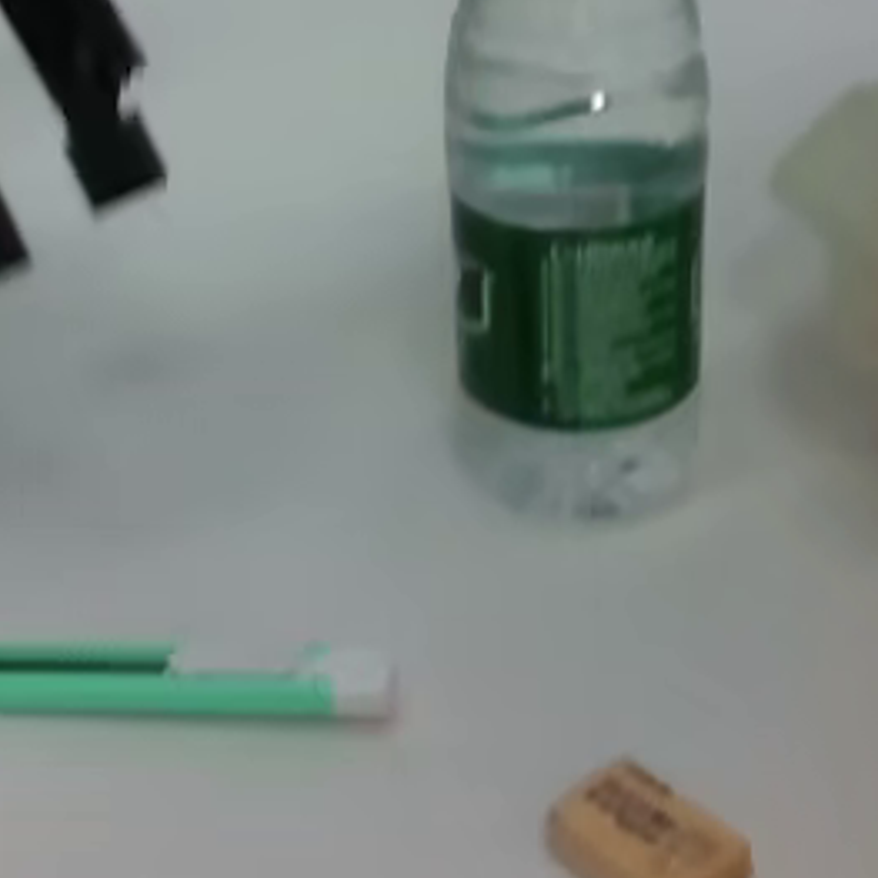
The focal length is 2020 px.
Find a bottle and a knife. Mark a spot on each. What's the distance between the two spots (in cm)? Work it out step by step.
Bottle: at (575, 208), depth ≈ 44.4 cm
Knife: at (98, 686), depth ≈ 42.9 cm
Gap across the image ≈ 14.4 cm
Depth gap = 44.4 - 42.9 = 1.5 cm
Distance = √(gap across the image² + depth gap²) = √(14.4² + 1.5²) = 14.5 cm
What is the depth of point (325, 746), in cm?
42.0
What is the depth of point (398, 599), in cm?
46.2
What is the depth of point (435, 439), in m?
0.520
